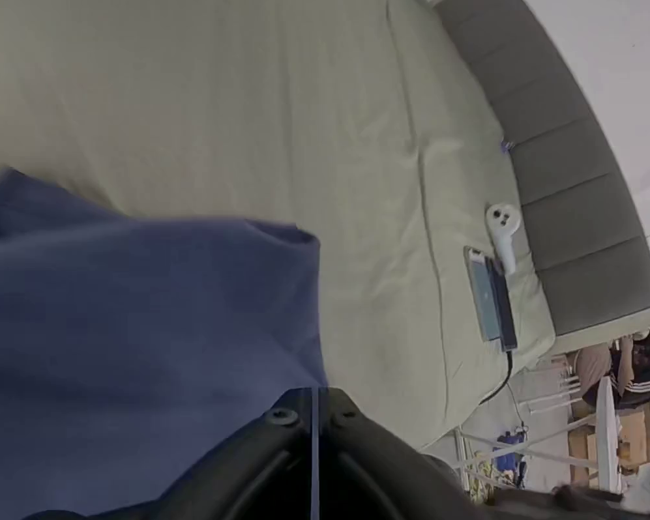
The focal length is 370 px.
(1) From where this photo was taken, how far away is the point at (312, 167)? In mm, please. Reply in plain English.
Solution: The z-distance from the camera to the point at (312, 167) is 324 millimeters.
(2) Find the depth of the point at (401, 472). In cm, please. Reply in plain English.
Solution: Along the camera's viewing axis, the point at (401, 472) is 6.7 centimeters out.
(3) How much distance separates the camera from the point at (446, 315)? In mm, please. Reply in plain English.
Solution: The distance between the lens and the point at (446, 315) is 459 millimeters.
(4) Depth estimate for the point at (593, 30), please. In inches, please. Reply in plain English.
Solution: The point at (593, 30) sits 43.8 inches from the camera.
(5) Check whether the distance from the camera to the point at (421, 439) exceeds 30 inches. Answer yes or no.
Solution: no
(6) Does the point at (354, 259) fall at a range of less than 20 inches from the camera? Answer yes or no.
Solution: yes
